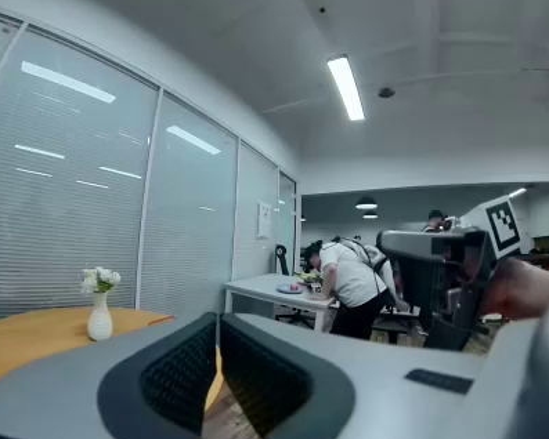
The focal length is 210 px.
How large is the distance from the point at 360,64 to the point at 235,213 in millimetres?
2645

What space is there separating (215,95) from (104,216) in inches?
66.26

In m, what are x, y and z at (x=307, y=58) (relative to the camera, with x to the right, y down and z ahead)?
(0.565, -2.115, 2.460)

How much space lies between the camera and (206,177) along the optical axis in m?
1.806

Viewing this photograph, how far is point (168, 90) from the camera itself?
1.357 metres

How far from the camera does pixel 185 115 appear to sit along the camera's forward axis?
157.2 cm

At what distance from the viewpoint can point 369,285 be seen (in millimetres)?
1545

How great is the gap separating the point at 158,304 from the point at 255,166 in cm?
197.1

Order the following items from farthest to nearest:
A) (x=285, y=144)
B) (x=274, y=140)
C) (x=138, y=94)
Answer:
(x=285, y=144) > (x=274, y=140) > (x=138, y=94)

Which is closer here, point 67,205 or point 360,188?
point 67,205

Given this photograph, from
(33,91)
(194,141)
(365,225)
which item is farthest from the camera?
(365,225)

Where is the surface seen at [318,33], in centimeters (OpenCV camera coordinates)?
(66.8, -214.8, 205.0)

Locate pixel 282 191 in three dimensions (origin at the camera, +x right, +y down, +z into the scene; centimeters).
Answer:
(14.4, -46.4, 349.4)

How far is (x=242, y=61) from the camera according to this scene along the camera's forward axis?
2.379 m

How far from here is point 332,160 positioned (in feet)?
13.223

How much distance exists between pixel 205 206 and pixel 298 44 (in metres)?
2.312

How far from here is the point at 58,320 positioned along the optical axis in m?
0.559

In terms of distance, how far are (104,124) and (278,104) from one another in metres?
3.155

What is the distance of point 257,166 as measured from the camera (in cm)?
270.1

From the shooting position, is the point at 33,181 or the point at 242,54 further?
the point at 242,54

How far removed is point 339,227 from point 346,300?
5.059 metres

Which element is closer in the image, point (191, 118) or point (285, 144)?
point (191, 118)

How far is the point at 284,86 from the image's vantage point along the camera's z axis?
2.993 meters
